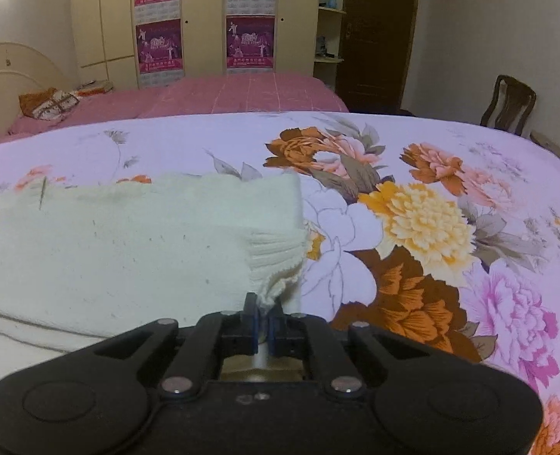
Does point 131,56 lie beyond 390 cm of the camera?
no
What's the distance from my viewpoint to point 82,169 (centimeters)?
approximately 26.8 cm
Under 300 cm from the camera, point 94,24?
yes
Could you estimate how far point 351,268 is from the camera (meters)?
approximately 0.188 m
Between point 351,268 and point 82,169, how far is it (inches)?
approximately 11.8 in
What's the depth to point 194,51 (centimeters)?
approximately 193.2 cm
